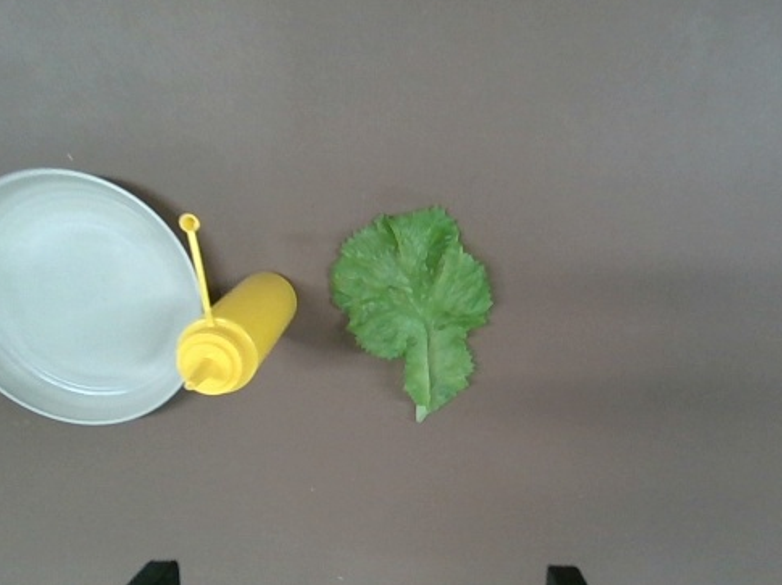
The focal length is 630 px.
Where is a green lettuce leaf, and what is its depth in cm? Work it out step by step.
Location: (416, 295)
Endpoints: (368, 225), (470, 378)
Span in the image = sqrt((470 - 368)**2 + (378 - 225)**2) = 184 px
Physical span ~ 14.4 cm
Distance from the camera = focal length * physical span / span in the image = 630 * 14.4 / 184 = 49.3 cm
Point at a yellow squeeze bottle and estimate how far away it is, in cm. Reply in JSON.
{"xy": [237, 334], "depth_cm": 35.8}
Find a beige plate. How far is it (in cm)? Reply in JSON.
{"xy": [50, 292], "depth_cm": 48.4}
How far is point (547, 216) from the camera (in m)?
0.47
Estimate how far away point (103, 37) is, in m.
0.43
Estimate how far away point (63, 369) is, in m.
0.50
